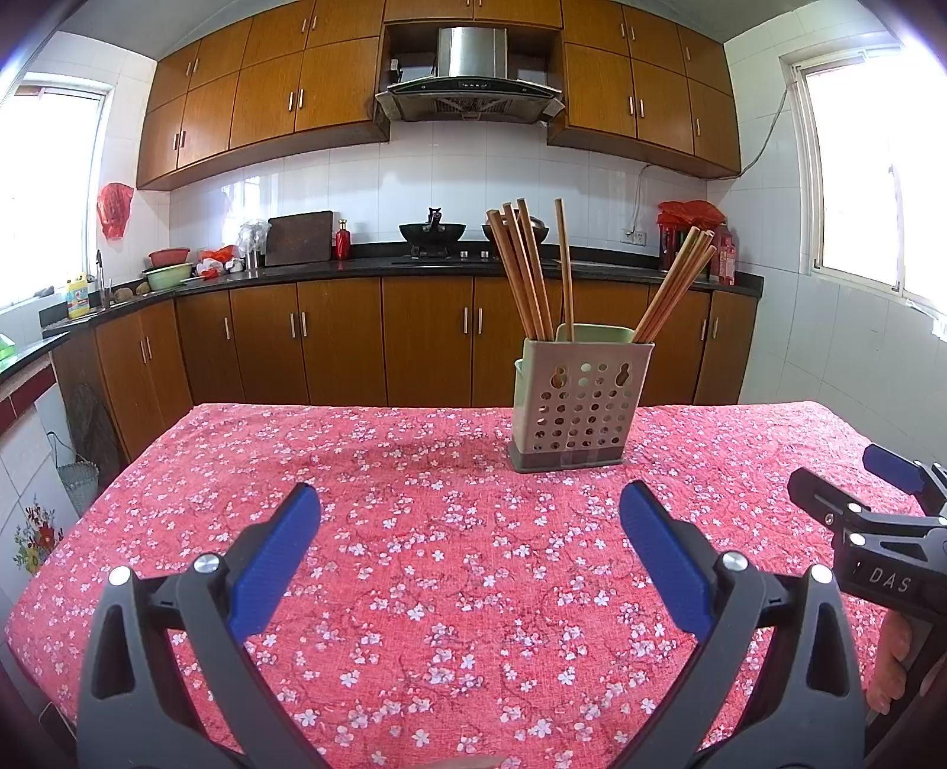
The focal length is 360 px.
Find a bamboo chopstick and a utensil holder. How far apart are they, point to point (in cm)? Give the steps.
Bamboo chopstick: at (508, 209), depth ≈ 23.9 cm
Utensil holder: at (577, 393), depth ≈ 34.6 cm
Offset in the image plane ≈ 15.5 cm
Depth offset = 34.6 - 23.9 = 10.7 cm
Distance = √(offset in the image plane² + depth offset²) = √(15.5² + 10.7²) = 18.8 cm
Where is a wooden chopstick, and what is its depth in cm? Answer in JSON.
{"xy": [504, 246], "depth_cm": 26.1}
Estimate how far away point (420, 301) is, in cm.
146.3
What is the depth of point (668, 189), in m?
1.80
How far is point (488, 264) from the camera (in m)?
1.46
